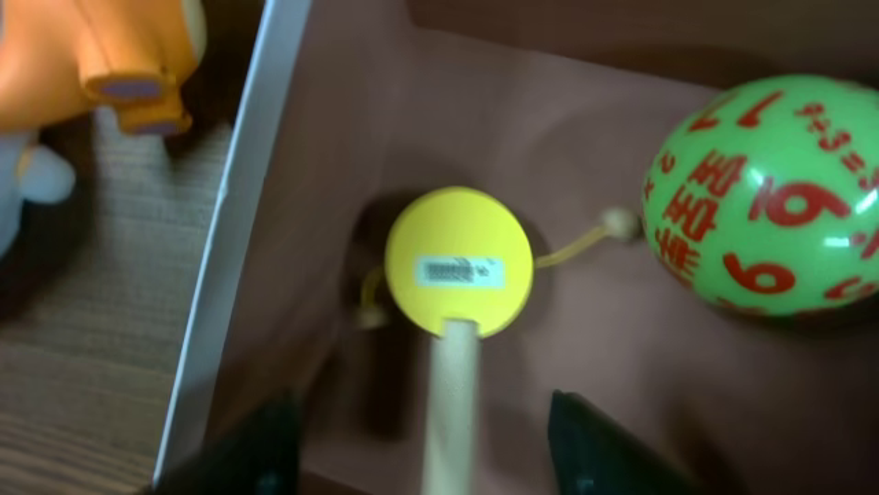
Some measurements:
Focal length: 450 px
Determine whether the orange toy is positioned to the right of the gripper in the frame.
Answer: no
Please report the distance between the fingertips and the green ball. Round it.
Answer: That's about 9 cm.
Forward distance along the gripper's axis, fingertips to the orange toy? Round it.
Answer: Around 8 cm forward.
Up or down, in the image from the gripper's camera, to point the fingers at the orange toy?
Answer: Direction: up.
